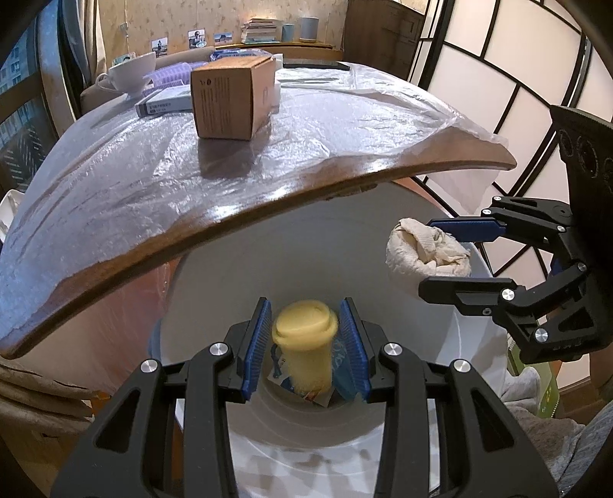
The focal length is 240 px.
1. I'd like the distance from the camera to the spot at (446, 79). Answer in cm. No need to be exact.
78 centimeters
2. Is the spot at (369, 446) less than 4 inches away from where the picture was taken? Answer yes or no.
no
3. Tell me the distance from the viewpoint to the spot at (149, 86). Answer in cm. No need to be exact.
24 centimeters
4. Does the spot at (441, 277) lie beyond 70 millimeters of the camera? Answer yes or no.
yes
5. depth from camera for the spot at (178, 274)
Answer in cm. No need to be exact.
13 centimeters
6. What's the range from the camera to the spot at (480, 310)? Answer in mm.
90 millimeters
